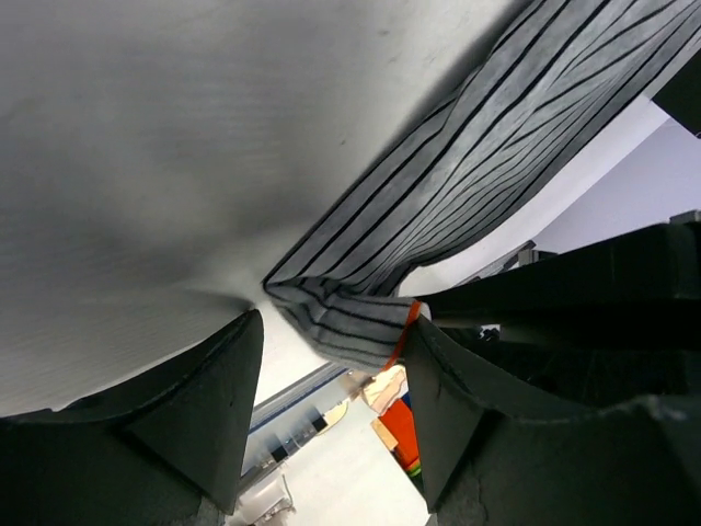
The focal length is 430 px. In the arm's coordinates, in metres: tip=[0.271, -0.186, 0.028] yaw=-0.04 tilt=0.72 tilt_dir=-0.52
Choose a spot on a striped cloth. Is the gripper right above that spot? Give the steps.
Striped cloth: at (420, 199)
Where the gripper would land: (328, 310)
Error right in the image ≈ 0.034 m
Error up in the image ≈ 0.038 m
Image right, in the arm's axes = (cos(yaw), sin(yaw)) = (cos(-0.04), sin(-0.04)) = (0.999, -0.040)
Image up, in the arm's axes = (-sin(yaw), cos(yaw)) = (0.040, 0.999)
Move = error right · image right + error up · image up = 0.034 · (0.999, -0.040) + 0.038 · (0.040, 0.999) = (0.035, 0.037) m
Goal = tip + move = (0.271, -0.186) + (0.035, 0.037) = (0.306, -0.149) m
Distance to move = √(0.035² + 0.037²) = 0.051 m
Lined up (within 0.02 m)? 0.051 ≥ 0.02, so no
